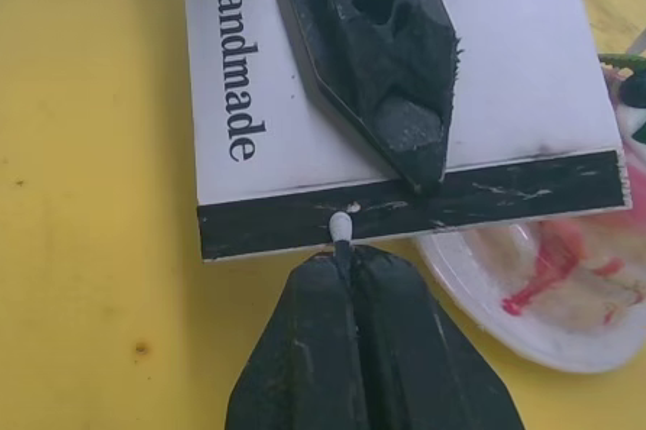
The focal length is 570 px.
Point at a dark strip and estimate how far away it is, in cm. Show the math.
Pixel: (567, 184)
Endpoints: (200, 232), (620, 178)
Span in the image = √((620 - 200)² + (232 - 178)²) = 423 px
Real span ≈ 8.4 cm
Distance from the camera = focal length · real span / span in the image = 570 · 8.4 / 423 = 11.3 cm
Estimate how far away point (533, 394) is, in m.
0.21
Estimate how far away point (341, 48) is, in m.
0.11
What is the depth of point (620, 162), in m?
0.11
